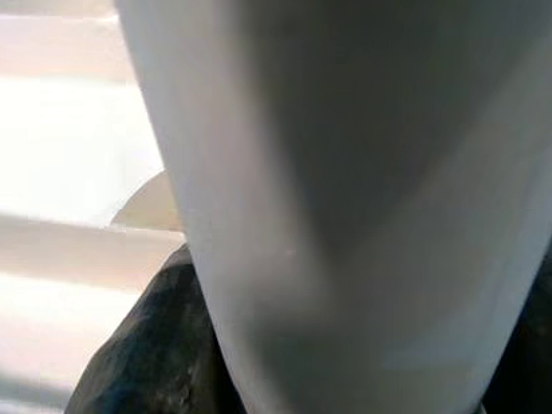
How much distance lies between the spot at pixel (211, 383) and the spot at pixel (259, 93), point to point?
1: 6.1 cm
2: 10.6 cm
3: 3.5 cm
3
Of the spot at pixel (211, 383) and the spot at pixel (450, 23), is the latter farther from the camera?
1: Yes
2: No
2
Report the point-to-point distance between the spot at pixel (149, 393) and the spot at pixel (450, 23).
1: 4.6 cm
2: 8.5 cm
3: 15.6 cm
1
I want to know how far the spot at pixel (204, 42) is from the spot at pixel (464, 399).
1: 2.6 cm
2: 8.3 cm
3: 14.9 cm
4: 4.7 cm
4
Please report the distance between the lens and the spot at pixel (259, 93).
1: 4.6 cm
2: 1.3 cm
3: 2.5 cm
1
